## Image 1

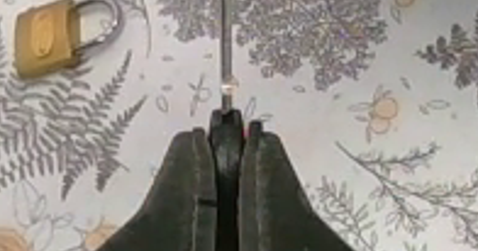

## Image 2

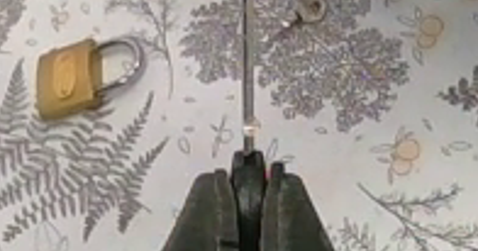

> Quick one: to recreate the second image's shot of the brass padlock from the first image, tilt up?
Yes
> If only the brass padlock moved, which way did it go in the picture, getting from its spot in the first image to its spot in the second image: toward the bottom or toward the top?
Toward the bottom
